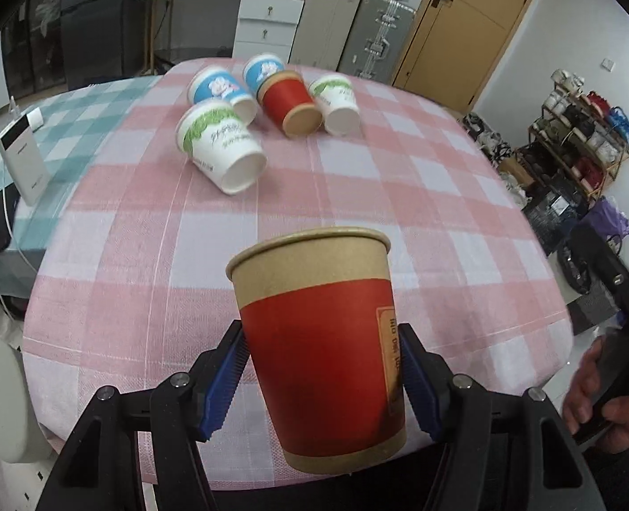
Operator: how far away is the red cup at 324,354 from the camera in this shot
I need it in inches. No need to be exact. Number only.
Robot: 3
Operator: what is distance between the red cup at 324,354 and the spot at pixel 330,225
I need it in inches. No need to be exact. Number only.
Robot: 8
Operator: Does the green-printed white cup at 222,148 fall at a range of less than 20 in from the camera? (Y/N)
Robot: Y
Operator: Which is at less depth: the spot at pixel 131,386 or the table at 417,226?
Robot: spot at pixel 131,386
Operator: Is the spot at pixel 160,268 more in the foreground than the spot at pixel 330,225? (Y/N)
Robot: Y
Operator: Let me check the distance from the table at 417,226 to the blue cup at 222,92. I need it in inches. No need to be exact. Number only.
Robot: 12
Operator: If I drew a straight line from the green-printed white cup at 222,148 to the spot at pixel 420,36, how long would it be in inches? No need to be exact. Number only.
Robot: 96
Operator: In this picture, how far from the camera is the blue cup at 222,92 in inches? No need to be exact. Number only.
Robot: 11
